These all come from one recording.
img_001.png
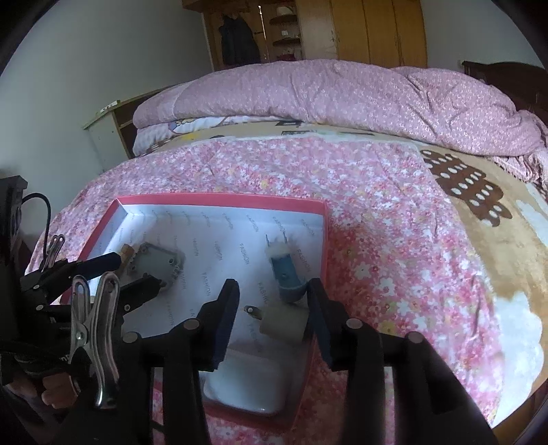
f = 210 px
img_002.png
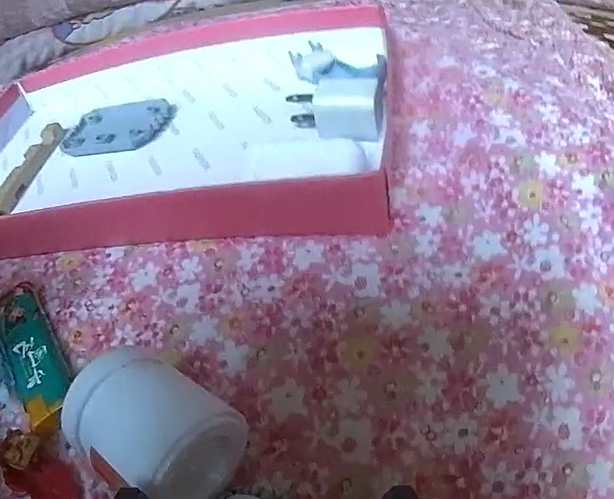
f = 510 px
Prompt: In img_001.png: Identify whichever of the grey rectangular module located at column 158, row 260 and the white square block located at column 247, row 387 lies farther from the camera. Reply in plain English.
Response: The grey rectangular module is farther.

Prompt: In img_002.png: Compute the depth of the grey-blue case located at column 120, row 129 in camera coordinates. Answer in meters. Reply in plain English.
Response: Close to 0.281 m.

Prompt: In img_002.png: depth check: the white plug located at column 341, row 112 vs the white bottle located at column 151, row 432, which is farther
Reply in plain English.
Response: The white plug is further away.

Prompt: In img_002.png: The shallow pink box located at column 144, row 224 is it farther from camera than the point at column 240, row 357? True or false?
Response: true

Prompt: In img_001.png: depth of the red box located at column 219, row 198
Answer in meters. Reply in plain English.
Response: The camera is 0.201 m from the red box located at column 219, row 198.

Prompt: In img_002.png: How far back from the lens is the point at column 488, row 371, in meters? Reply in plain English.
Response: Close to 0.151 m.

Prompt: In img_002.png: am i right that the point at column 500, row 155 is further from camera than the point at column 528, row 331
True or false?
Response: true

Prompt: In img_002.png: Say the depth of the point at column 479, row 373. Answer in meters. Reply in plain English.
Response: 0.151 m or so.

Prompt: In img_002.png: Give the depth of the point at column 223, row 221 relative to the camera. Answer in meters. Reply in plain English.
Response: Close to 0.203 m.

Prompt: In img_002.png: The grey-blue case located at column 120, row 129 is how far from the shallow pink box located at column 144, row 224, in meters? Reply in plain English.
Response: About 0.103 m apart.

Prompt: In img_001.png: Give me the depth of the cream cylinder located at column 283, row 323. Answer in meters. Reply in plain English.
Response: It's about 0.122 m away.

